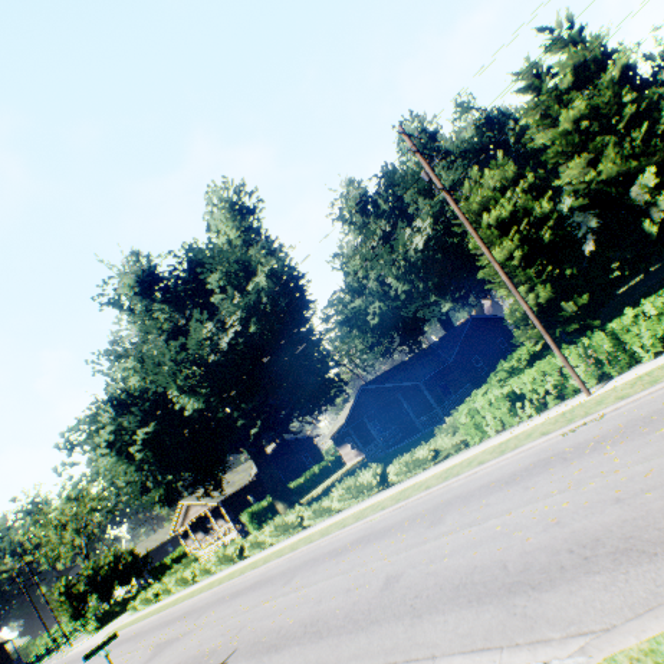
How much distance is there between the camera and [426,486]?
58.8 ft

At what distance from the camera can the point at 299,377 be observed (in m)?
30.8

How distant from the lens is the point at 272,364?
29742 millimetres

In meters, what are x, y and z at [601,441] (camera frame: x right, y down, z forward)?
(6.88, 2.82, 11.01)

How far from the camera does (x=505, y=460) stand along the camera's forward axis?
14841 mm

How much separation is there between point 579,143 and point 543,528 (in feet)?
143

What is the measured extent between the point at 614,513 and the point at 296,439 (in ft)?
167

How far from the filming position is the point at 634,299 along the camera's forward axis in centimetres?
3106

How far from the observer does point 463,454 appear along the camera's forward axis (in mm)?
19022

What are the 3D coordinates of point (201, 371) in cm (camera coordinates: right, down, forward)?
(-790, 252, 2921)

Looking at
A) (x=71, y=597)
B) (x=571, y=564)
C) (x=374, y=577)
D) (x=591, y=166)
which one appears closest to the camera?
(x=571, y=564)

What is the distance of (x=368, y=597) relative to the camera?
11.3m

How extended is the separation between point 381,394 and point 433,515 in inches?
876

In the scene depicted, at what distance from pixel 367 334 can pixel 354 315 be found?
4960 millimetres

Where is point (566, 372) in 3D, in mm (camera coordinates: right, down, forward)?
(8686, 1531, 16151)

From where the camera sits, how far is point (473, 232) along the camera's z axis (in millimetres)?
16399

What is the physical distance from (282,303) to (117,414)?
1289 centimetres

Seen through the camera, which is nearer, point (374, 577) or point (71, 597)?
point (374, 577)

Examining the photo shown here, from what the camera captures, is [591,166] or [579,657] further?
[591,166]

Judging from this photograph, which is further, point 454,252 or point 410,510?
point 454,252

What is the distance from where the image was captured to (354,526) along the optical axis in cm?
1979

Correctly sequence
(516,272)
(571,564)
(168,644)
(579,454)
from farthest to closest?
(516,272), (168,644), (579,454), (571,564)

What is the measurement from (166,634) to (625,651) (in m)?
25.8
